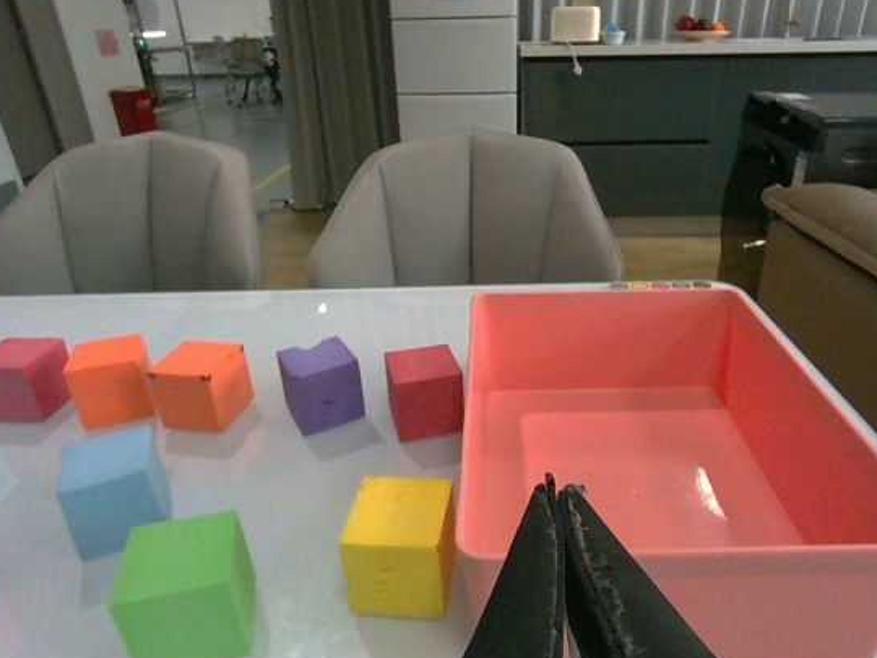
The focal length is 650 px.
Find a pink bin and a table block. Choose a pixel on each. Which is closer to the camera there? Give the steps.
Pink bin: pixel (754, 494), depth ≈ 49.2 cm
Table block: pixel (17, 384), depth ≈ 59.8 cm
Compare the depths: 49.2 < 59.8
Closer to the camera: pink bin
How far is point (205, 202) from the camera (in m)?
1.06
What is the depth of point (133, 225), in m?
1.11
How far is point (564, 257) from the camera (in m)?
1.02
